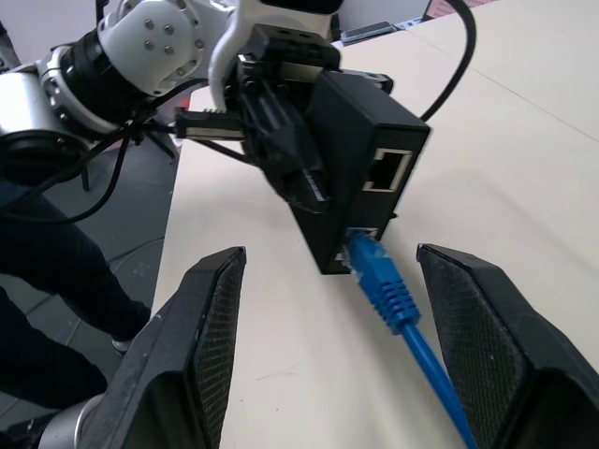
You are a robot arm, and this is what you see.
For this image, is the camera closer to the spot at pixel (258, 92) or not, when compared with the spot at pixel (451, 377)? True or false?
false
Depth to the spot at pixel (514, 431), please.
~62 mm
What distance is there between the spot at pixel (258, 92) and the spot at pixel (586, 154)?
~290 mm
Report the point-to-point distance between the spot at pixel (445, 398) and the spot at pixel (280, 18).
~163 mm
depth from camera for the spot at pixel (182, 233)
~340 mm
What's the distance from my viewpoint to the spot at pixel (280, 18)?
~167 mm
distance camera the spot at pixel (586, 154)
~296 mm
